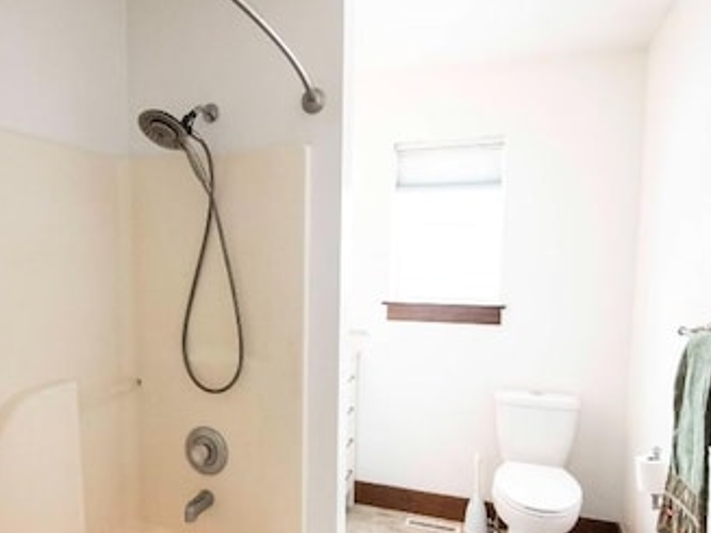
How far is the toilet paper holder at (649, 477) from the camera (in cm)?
159.6
